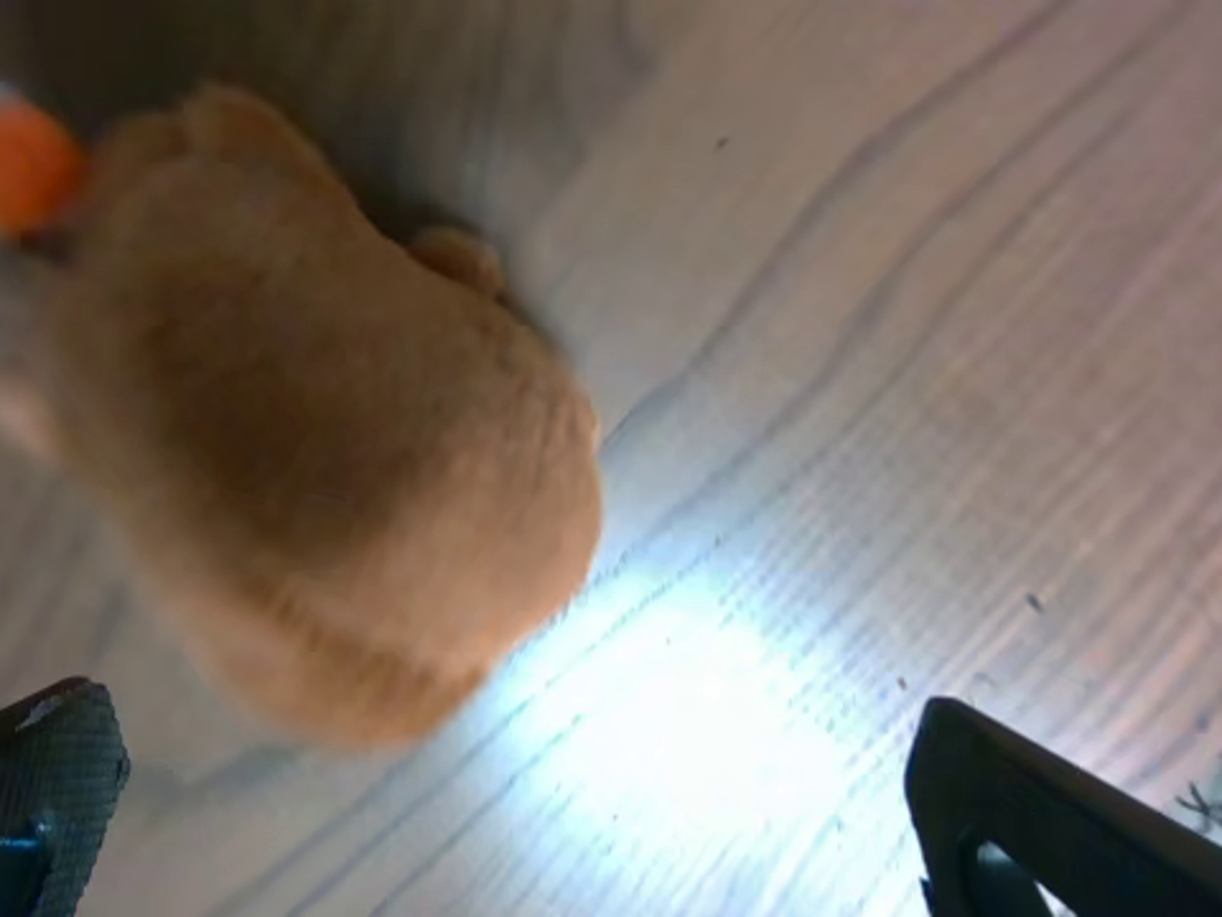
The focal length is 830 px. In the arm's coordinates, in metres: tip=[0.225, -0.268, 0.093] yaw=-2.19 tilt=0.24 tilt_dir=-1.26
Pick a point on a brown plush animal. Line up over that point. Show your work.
Brown plush animal: pixel (314, 419)
Spot straight below the gripper: (439, 495)
Offset right in the image ≈ -0.023 m
Offset up in the image ≈ 0.030 m
Image right, in the arm's axes = (cos(yaw), sin(yaw)) = (cos(-2.19), sin(-2.19)) = (-0.580, -0.814)
Image up, in the arm's axes = (-sin(yaw), cos(yaw)) = (0.814, -0.580)
Move = offset right × image right + offset up × image up = -0.023 × (-0.580, -0.814) + 0.030 × (0.814, -0.580) = (0.038, 0.001) m
New position = tip + move = (0.225, -0.268) + (0.038, 0.001) = (0.263, -0.267) m
Length of the move = √(0.038² + 0.001²) = 0.038 m
Already lined up (within 0.02 m)? 0.038 ≥ 0.02, so no
